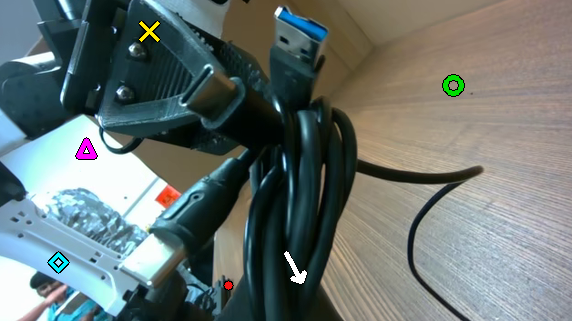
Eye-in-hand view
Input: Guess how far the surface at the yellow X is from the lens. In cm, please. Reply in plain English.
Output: Somewhere near 12.6 cm.
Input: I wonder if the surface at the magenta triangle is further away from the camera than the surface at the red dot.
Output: Yes
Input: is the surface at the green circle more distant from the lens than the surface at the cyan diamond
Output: Yes
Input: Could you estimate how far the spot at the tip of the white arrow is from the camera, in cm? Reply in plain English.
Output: 7.2 cm from the camera.
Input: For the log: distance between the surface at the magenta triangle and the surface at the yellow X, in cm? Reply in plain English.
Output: The distance is about 269.7 cm.
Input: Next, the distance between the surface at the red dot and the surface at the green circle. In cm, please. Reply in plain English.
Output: ~53.6 cm
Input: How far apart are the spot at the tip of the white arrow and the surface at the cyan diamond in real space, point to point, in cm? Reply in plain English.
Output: Roughly 41.6 cm.
